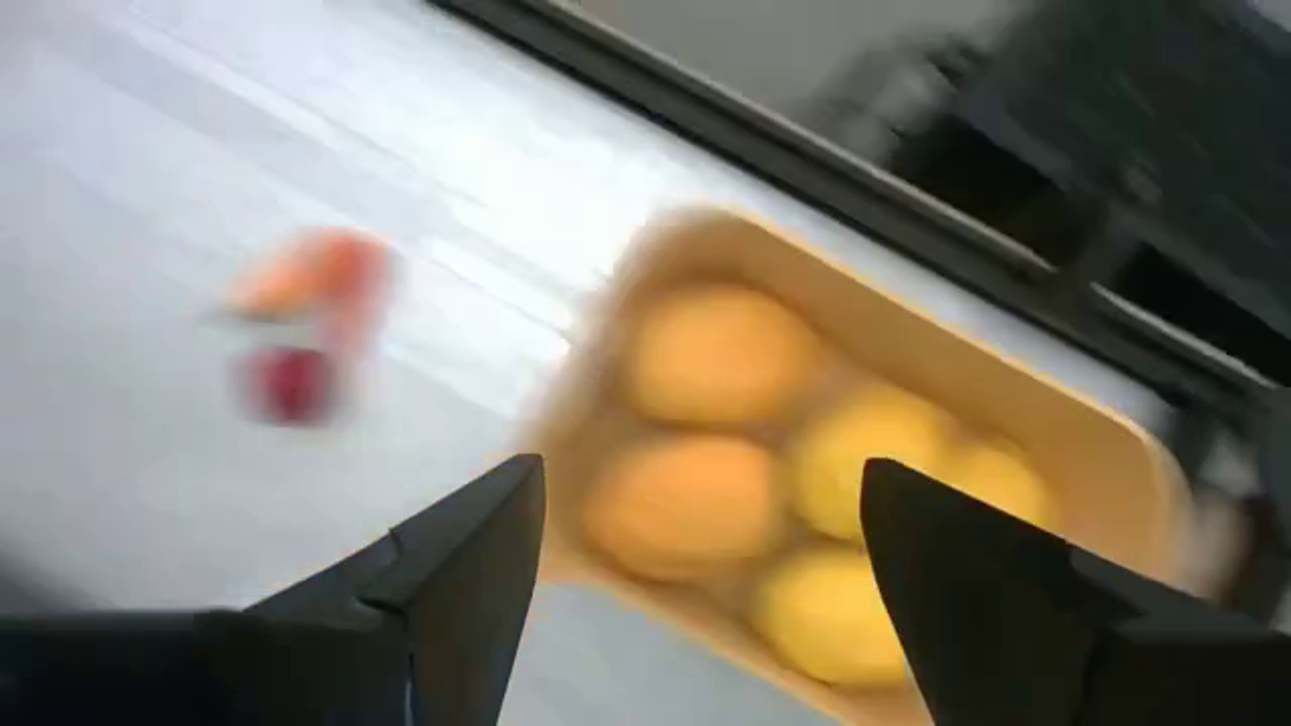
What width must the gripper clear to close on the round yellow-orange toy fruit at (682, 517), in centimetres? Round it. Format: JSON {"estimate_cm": 7}
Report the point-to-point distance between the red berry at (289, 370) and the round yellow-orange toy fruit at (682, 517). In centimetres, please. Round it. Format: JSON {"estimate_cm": 18}
